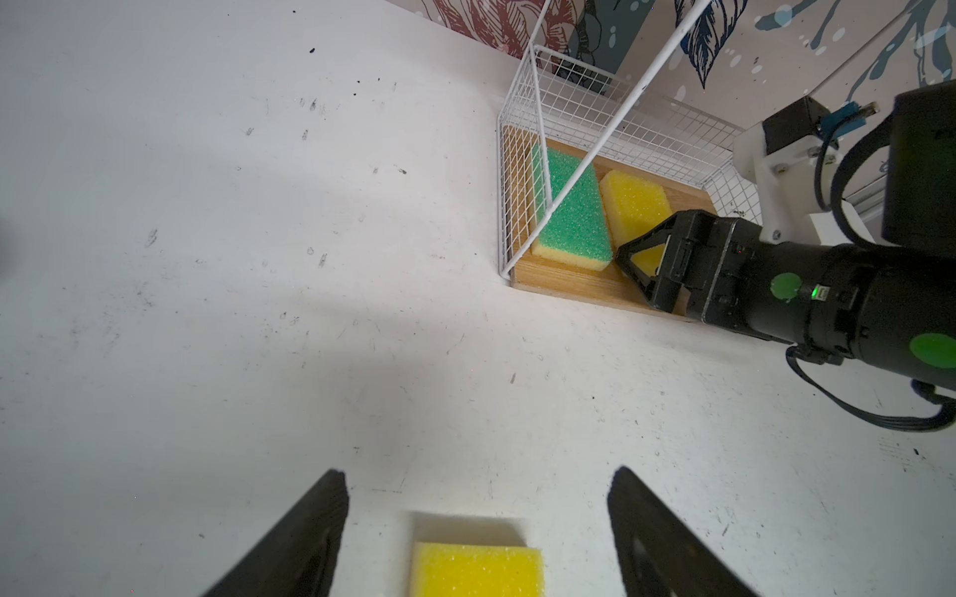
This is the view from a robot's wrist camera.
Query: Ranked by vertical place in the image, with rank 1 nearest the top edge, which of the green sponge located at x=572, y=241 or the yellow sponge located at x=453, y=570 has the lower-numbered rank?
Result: The green sponge
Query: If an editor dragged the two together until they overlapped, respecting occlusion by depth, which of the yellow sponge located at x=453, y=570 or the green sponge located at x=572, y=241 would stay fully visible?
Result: The yellow sponge
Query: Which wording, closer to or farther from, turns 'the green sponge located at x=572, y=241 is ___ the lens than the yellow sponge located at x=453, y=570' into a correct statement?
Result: Farther from
